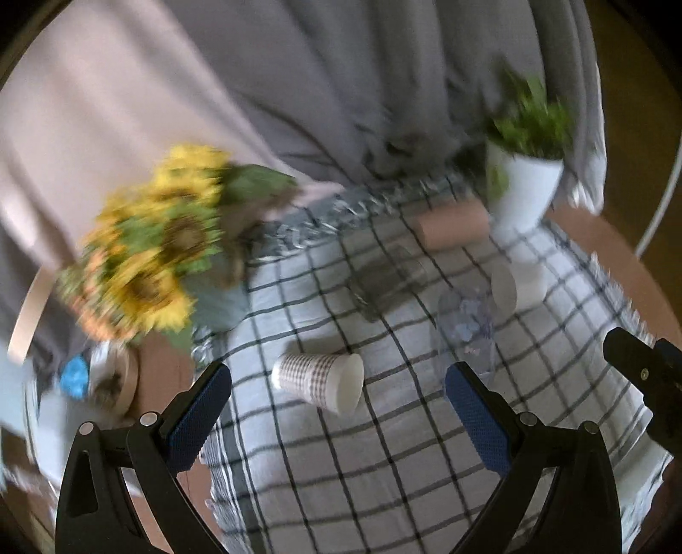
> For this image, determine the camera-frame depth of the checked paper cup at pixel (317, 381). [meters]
Approximately 0.261m.
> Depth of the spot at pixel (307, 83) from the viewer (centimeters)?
Approximately 27.2cm.
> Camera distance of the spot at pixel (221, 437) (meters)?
Approximately 0.300m.
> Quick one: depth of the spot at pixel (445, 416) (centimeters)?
Approximately 26.3cm.
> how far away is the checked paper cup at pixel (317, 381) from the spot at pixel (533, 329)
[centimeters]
Approximately 29.5cm.
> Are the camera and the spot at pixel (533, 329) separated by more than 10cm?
Yes.
